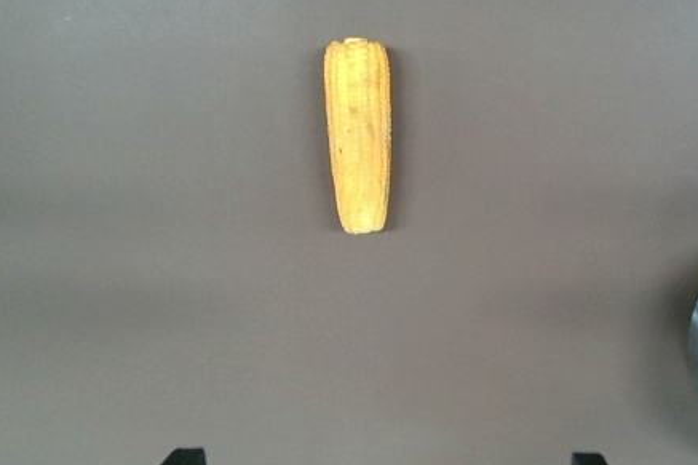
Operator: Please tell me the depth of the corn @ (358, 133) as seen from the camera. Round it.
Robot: 48 cm
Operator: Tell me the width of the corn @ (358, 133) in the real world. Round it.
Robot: 5 cm
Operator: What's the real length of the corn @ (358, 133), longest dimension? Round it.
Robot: 15 cm
